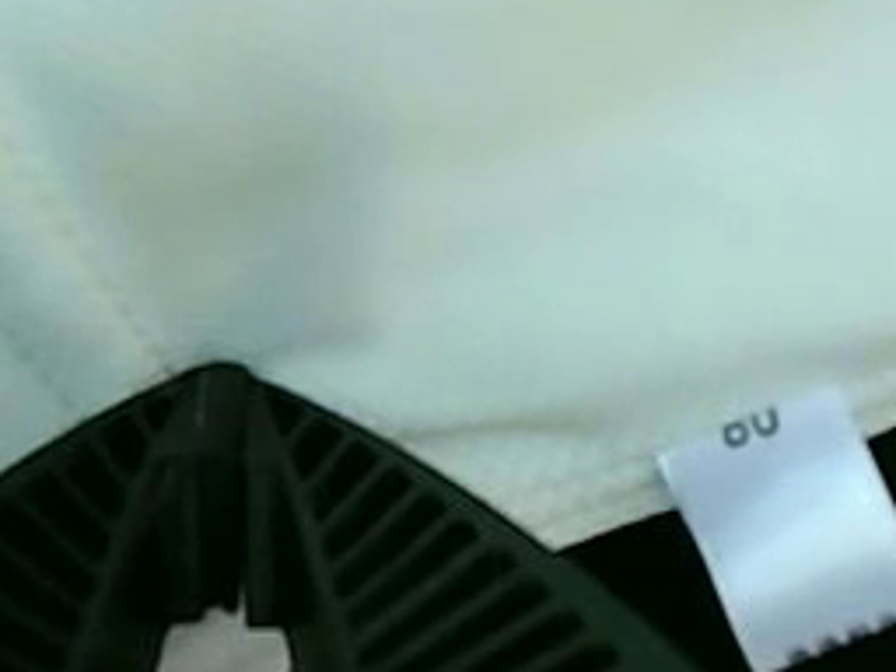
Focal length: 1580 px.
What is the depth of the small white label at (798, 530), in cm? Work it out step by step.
Real size ≈ 1.8 cm
Endpoints: (708, 572), (887, 491)
Size in pixels = √((887 − 708)² + (572 − 491)²) = 196 px
Depth = focal length × real size / size in pixels = 1580 × 1.8 / 196 = 14.5 cm
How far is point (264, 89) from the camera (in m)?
0.133
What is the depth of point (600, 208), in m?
0.143
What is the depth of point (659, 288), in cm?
14.1
